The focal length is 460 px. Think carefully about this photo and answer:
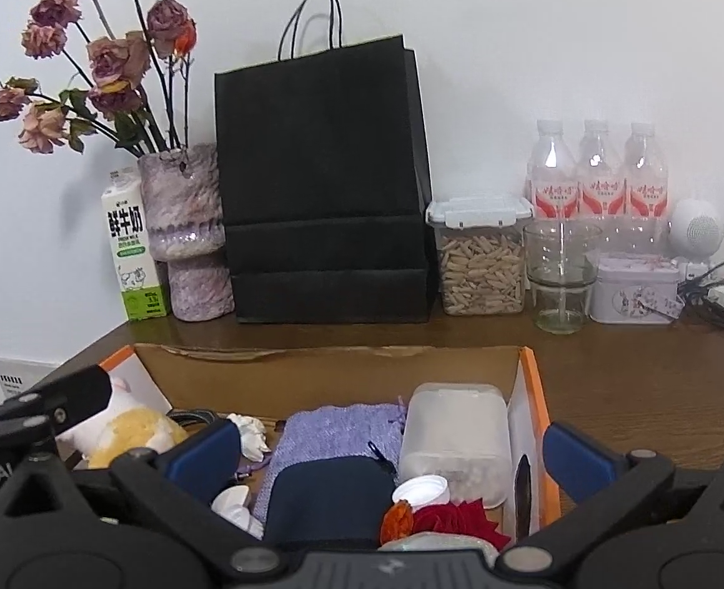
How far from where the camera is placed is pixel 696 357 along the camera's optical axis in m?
0.36

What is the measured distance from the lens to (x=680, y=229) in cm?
47.6

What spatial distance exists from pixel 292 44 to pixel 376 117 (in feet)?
0.64

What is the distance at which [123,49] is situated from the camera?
429 millimetres

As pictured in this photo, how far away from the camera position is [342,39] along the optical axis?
56.2 cm

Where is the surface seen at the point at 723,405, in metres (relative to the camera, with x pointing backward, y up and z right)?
(-0.288, -0.089, 0.294)

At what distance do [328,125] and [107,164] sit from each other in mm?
471

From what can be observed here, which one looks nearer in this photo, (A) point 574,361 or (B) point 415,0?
(A) point 574,361

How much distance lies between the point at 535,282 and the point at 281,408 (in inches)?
11.46

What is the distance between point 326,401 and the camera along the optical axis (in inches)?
13.42

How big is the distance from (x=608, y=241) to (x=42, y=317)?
111.3 centimetres

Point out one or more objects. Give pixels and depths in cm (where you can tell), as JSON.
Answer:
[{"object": "tin", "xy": [636, 291], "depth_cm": 44.6}, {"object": "purple knitted cloth", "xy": [330, 431], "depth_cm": 30.4}, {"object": "white cap", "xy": [421, 489], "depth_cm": 22.1}, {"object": "red flower", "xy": [455, 522], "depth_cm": 19.9}, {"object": "dark blue pouch", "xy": [327, 494], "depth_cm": 23.0}, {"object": "glass", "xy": [561, 275]}]

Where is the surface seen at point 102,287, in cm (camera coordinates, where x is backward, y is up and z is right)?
(-80.6, 1.8, -50.6)

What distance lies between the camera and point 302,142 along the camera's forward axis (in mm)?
516

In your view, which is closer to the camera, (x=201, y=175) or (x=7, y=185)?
(x=201, y=175)

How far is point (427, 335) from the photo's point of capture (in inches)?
19.76

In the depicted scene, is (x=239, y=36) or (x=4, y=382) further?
(x=4, y=382)

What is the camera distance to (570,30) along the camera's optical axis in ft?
1.58
